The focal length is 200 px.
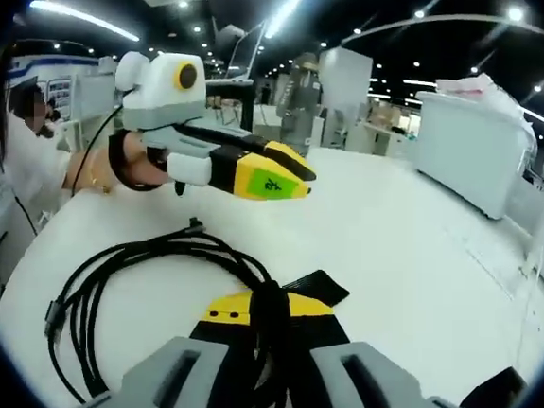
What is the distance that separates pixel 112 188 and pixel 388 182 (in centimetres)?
52.5

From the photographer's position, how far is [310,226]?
21.3 centimetres

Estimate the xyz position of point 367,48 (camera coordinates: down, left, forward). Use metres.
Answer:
(-3.704, -2.280, 3.303)

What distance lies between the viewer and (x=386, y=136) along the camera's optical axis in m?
3.02

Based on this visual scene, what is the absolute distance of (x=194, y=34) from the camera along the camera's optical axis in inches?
131.60

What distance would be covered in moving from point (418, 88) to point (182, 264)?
582.2 cm

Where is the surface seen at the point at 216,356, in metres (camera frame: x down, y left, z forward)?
(0.049, 0.018, 0.049)

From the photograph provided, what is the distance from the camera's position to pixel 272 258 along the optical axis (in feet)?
0.54

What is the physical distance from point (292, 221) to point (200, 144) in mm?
129

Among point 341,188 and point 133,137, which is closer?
point 133,137

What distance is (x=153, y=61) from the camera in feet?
0.37

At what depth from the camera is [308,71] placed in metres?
0.34

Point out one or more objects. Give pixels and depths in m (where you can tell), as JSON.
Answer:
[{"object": "black cable", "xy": [154, 248]}, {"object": "white tabletop", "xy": [418, 254], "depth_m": 0.179}]

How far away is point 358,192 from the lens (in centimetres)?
31.3

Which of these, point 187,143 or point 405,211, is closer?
point 187,143

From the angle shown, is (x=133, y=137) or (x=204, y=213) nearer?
(x=133, y=137)

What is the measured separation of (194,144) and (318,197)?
0.19 meters

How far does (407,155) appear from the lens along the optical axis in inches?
87.73
